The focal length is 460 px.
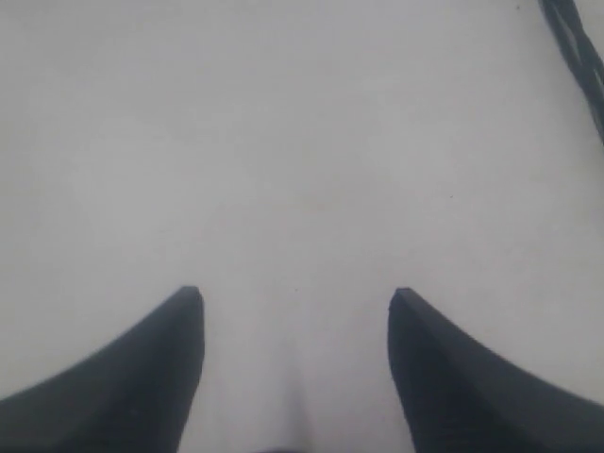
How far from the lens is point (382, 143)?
13.00 inches

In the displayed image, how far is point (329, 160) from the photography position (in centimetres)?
32.8

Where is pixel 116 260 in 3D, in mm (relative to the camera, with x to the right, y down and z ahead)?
(-122, 37, 311)

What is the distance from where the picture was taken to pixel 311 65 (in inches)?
14.47

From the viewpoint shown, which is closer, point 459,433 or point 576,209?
point 459,433

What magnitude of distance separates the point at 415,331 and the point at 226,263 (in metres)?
0.218

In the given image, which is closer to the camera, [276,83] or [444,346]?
[444,346]

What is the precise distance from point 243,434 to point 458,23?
1.089 feet

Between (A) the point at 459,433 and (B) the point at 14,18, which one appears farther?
(B) the point at 14,18

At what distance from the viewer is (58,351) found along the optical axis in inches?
11.40

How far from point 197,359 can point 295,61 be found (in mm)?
299

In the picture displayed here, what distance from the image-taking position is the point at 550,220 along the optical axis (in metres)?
0.294

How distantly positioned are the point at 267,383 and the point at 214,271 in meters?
0.077

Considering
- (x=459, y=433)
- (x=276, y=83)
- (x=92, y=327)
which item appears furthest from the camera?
(x=276, y=83)

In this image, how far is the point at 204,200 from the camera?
324 mm

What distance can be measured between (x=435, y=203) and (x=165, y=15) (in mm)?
282

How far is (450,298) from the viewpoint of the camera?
0.917ft

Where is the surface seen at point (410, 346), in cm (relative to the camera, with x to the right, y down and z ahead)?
(2.4, 3.1, 10.1)

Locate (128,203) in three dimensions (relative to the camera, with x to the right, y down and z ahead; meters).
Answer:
(-0.121, -0.002, 0.330)

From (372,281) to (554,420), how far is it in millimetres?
230

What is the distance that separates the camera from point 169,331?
92 mm

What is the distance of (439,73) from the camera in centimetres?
35.2

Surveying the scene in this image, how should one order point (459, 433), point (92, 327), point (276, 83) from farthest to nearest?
1. point (276, 83)
2. point (92, 327)
3. point (459, 433)
